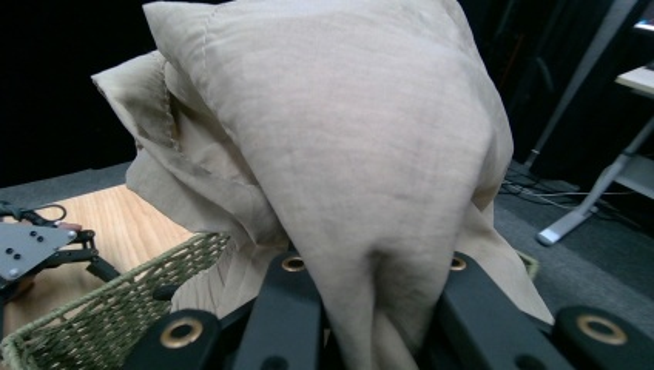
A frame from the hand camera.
Prompt: What distance separates the surface at (588, 182) from the surface at (349, 167)? (in feet) Roughly is fine.
Response: 7 ft.

Prompt: How far is the surface at (560, 290) from the surface at (326, 136)? (in feet) Roughly is fine.
Response: 5 ft.

Prompt: How far into the scene is the surface at (634, 205), counting from the camera? (in feet) Roughly is fine.
Response: 6 ft.

Prompt: What's the spatial distance between the surface at (634, 205) and the surface at (605, 96)? (in feet) Roughly is fine.
Response: 2 ft.

Prompt: Work out how far the surface at (560, 290) is from the camera's viewpoint. (in feet) Roughly is fine.
Response: 4 ft.

Prompt: Give the depth of the surface at (588, 182) relative to the camera. (in feet) Roughly is fine.
Response: 6 ft.

Prompt: Is the surface at (605, 96) farther from the camera than the surface at (349, 167), or is it the other way around?
Response: The surface at (605, 96).

